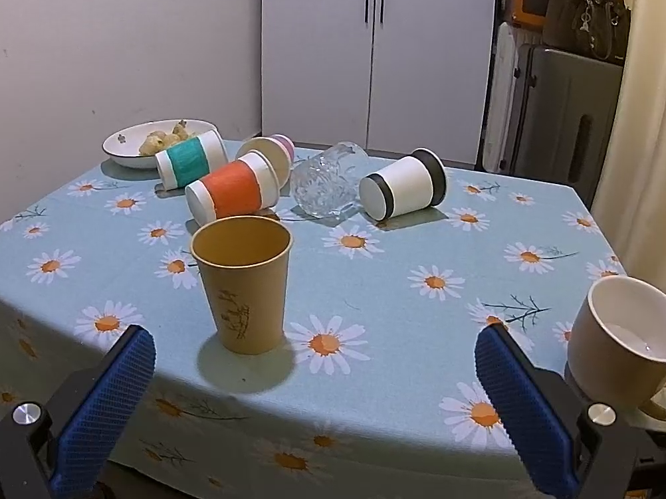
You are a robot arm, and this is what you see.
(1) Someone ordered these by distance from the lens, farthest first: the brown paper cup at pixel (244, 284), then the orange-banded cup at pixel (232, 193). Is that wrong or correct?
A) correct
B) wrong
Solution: B
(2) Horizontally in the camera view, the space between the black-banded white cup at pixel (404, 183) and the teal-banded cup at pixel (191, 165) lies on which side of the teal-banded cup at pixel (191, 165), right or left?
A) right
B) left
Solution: A
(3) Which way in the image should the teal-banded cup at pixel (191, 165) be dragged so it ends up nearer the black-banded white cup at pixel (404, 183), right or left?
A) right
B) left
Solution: A
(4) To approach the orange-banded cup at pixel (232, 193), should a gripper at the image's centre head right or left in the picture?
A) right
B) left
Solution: B
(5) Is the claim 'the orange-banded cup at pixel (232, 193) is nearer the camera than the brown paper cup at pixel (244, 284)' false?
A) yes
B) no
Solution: A
